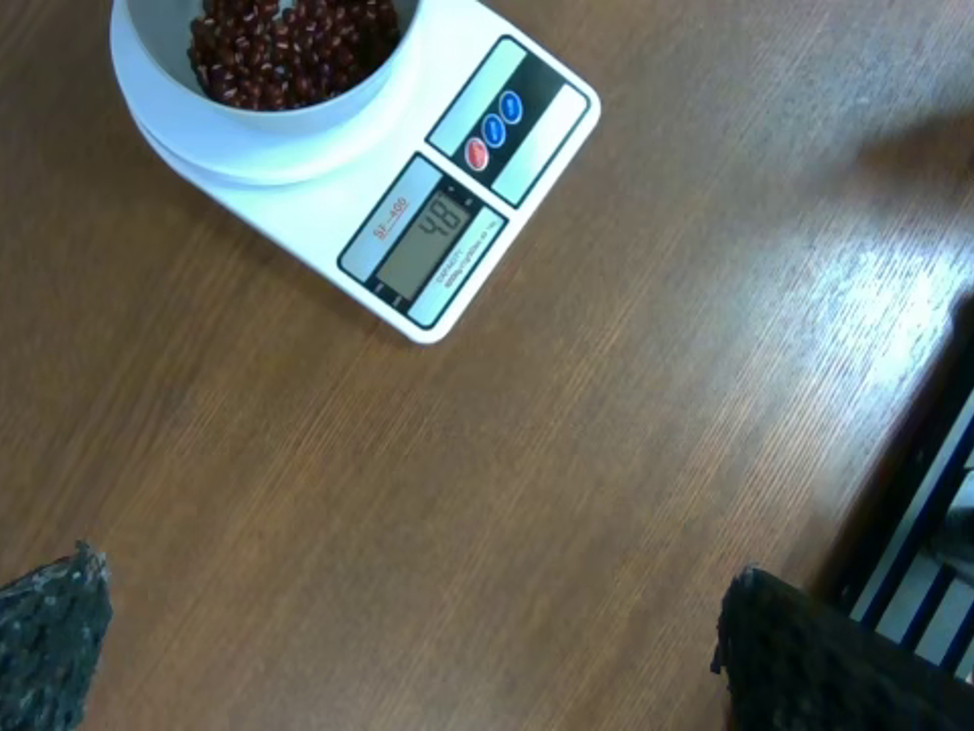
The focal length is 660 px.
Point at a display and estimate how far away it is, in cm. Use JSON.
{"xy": [427, 242], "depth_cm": 31.5}
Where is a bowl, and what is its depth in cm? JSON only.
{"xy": [161, 39], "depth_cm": 27.2}
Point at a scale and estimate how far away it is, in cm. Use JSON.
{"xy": [394, 195], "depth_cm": 31.3}
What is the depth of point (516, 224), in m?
0.32
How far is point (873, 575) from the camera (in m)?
0.30
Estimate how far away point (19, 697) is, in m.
0.08
